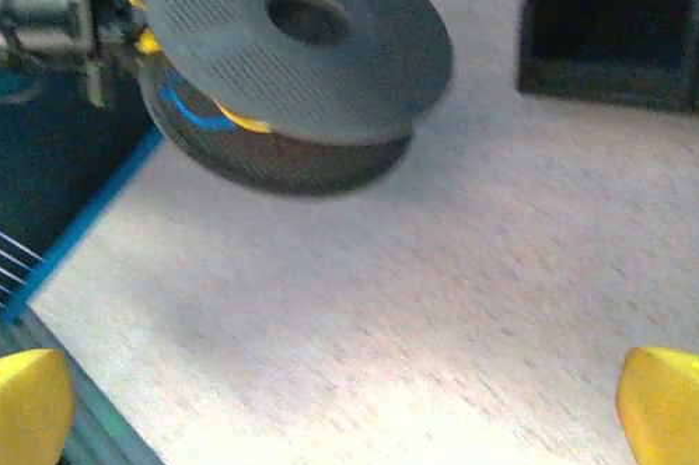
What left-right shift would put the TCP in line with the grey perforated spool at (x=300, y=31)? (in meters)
0.025 meters left
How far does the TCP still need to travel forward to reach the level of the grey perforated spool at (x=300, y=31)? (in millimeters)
approximately 282 millimeters
